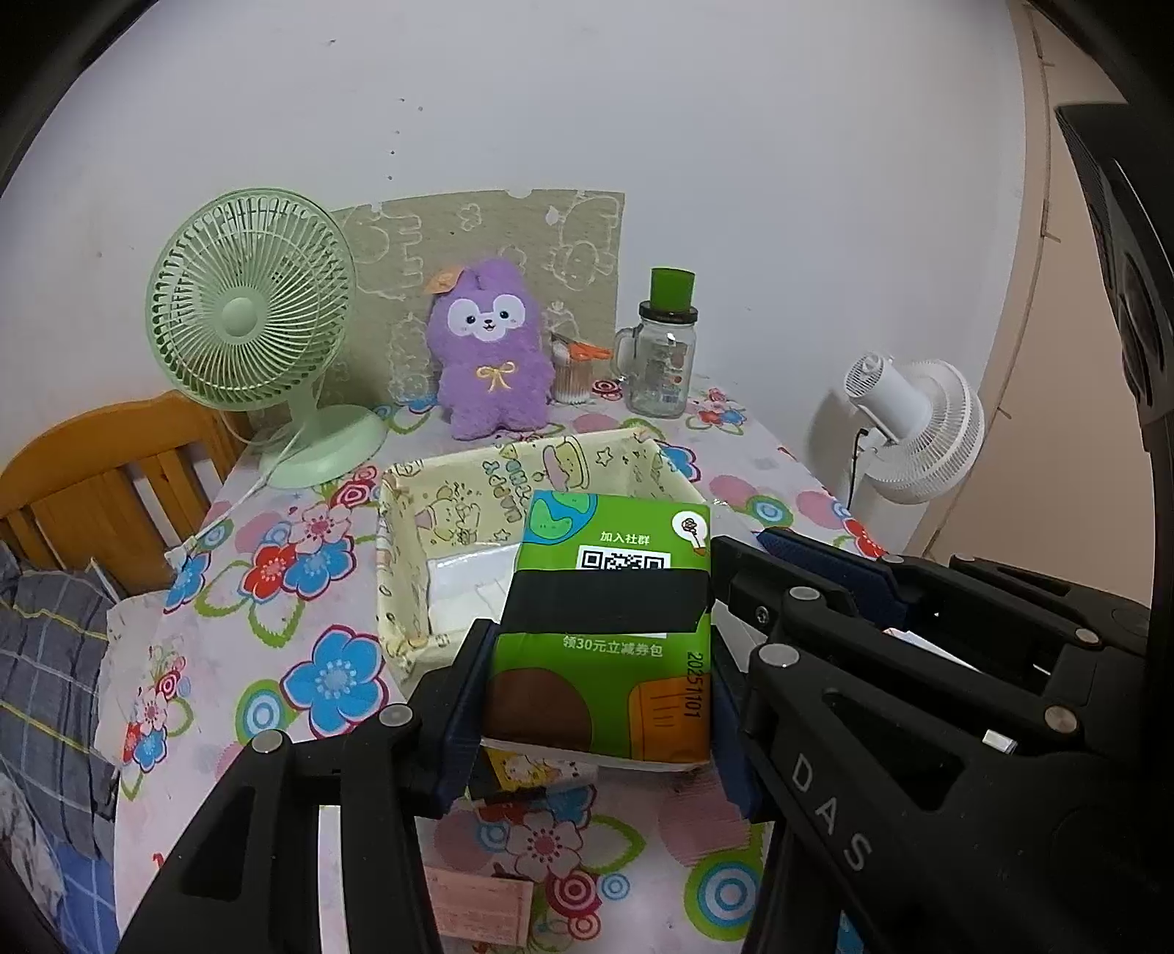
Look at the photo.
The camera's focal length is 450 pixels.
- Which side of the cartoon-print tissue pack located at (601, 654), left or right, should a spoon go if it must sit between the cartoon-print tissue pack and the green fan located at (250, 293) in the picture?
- left
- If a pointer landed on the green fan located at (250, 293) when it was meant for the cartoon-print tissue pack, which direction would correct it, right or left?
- right
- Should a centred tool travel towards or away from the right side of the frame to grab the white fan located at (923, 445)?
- towards
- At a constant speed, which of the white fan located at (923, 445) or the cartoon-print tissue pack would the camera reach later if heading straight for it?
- the white fan
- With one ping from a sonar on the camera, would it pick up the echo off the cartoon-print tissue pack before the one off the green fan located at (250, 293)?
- yes
